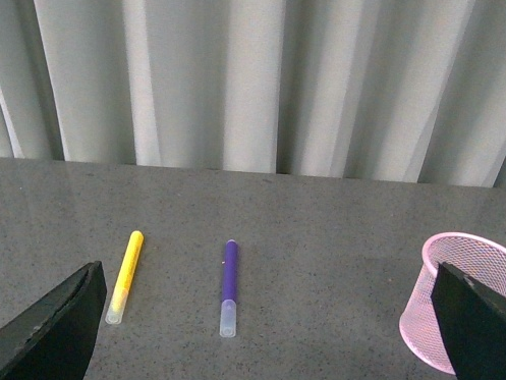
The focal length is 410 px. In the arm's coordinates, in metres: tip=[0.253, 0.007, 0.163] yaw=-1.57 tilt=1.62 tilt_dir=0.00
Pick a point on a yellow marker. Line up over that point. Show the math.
Yellow marker: pixel (124, 278)
Going straight down, the gripper lands: below the image
Error right in the image ≈ -0.113 m
Error up in the image ≈ 0.268 m
Image right, in the arm's axes = (cos(yaw), sin(yaw)) = (cos(-1.57), sin(-1.57)) = (0.001, -1.000)
Image up, in the arm's axes = (-sin(yaw), cos(yaw)) = (1.000, 0.001)
Move = error right × image right + error up × image up = -0.113 × (0.001, -1.000) + 0.268 × (1.000, 0.001) = (0.268, 0.113) m
Goal = tip + move = (0.253, 0.007) + (0.268, 0.113) = (0.521, 0.120) m
Distance to move = √(0.268² + 0.113²) = 0.291 m
Lined up before the move (within 0.02 m)? 0.291 ≥ 0.02, so no
